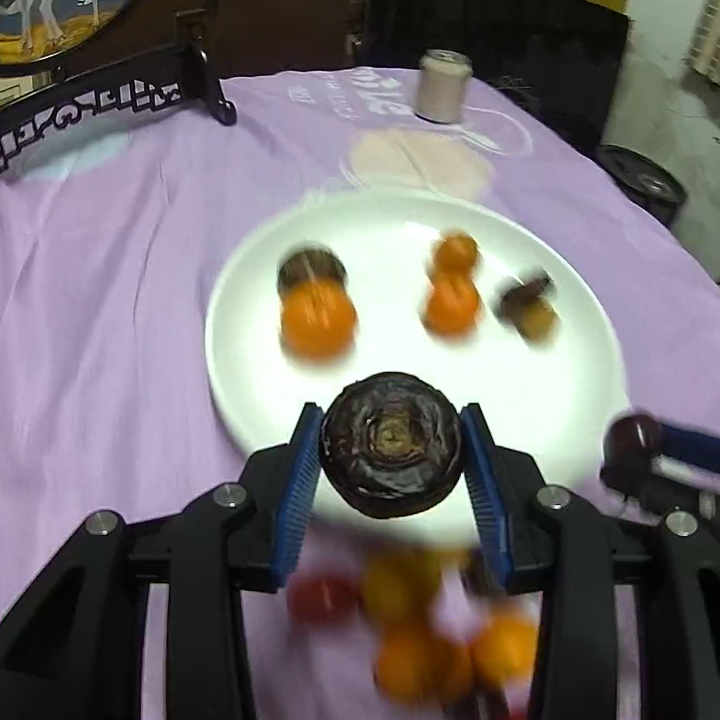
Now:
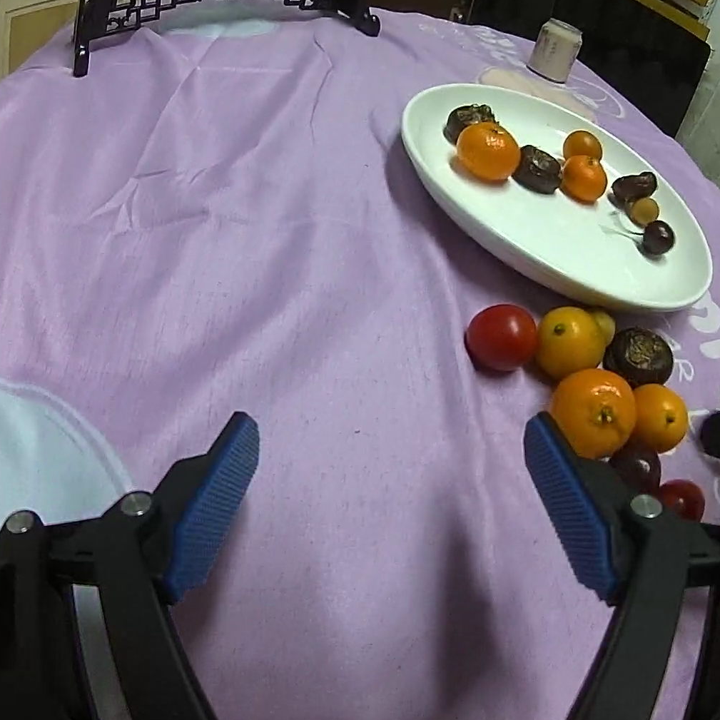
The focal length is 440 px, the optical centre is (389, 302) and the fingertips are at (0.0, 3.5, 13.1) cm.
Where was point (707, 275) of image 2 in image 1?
[617, 392]
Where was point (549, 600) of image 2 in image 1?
out of view
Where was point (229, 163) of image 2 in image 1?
[57, 402]
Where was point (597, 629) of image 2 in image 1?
out of view
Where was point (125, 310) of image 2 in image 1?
[11, 584]
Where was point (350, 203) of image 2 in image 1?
[170, 431]
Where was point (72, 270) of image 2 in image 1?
out of view
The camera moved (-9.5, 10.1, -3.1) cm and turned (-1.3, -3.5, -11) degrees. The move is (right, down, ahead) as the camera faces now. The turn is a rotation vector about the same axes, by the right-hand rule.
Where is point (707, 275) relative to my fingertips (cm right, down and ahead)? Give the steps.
Match in image 1: (617, 392)
Lens distortion: too large to triangulate
Depth ~ 25.0 cm
Right of the camera ~ 22.4 cm
Down from the camera ~ -1.9 cm
Offset = (right, down, depth) - fingertips = (22.4, -1.9, 25.0) - (0.0, 3.5, 13.1) = (22.4, -5.4, 11.9) cm
If I closed now, would that point be between the fingertips? no
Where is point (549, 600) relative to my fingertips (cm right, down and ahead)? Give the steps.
Match in image 1: out of view, so can't triangulate
Depth ~ 13.1 cm
Right of the camera ~ 6.1 cm
Down from the camera ~ 11.3 cm
Offset = (right, down, depth) - fingertips = (6.1, 11.3, 13.1) - (0.0, 3.5, 13.1) = (6.1, 7.8, 0.0) cm
If I closed now, would that point be between the fingertips? no
